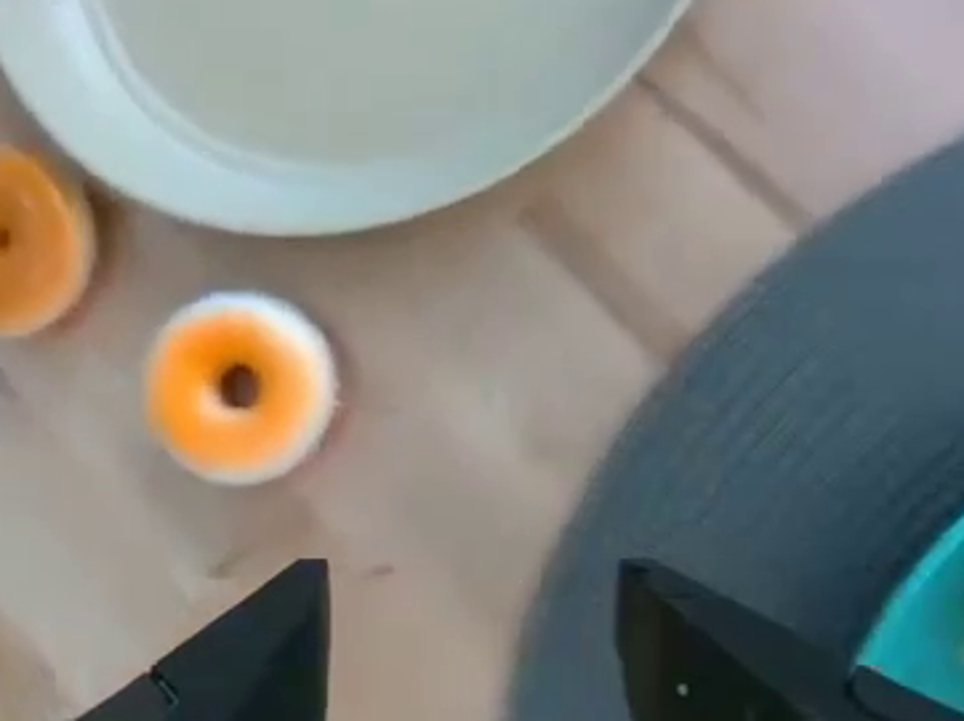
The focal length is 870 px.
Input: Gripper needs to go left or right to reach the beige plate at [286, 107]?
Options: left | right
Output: left
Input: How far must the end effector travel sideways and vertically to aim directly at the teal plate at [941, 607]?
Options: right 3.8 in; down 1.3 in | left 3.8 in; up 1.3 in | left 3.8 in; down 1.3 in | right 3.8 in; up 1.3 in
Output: right 3.8 in; down 1.3 in
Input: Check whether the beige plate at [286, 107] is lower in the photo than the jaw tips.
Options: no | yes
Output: no
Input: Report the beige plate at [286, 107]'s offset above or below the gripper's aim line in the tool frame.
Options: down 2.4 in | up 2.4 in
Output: up 2.4 in
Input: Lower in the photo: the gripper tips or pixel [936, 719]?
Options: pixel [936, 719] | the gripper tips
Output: pixel [936, 719]
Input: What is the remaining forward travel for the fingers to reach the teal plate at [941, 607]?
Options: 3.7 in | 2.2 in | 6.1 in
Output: 2.2 in
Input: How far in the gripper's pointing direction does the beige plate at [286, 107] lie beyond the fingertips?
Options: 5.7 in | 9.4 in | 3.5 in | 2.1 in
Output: 5.7 in
